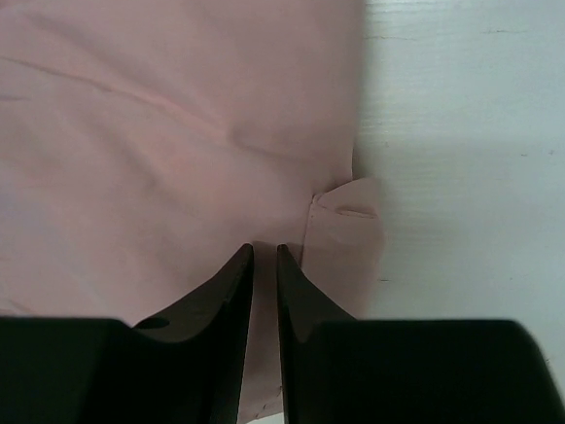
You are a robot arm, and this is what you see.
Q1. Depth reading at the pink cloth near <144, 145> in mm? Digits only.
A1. 177

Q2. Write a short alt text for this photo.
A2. A dark two-fingered gripper hovers over a pink cloth lying on a pale surface.

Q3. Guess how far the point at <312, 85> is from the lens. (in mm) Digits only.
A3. 163

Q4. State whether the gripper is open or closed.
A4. Slightly open

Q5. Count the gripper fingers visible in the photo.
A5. There are two gripper fingers visible.

